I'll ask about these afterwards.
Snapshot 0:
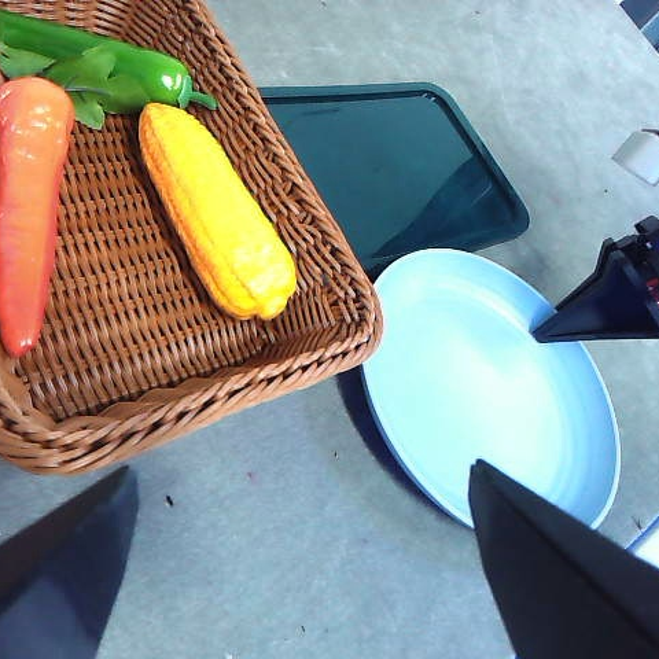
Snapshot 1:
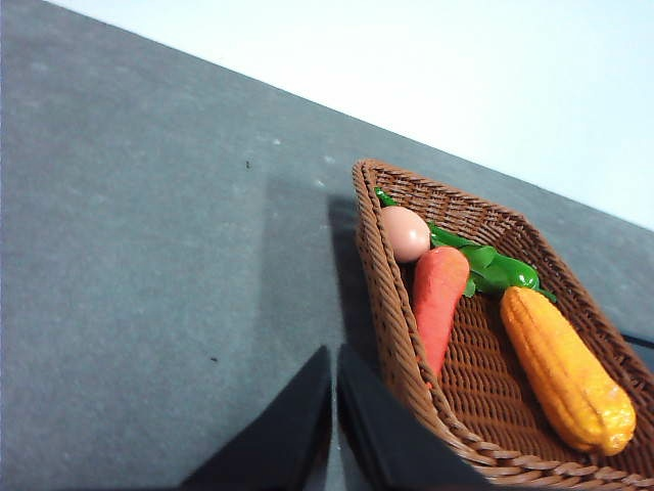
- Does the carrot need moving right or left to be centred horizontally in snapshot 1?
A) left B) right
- A) left
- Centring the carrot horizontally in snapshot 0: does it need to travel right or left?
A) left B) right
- B) right
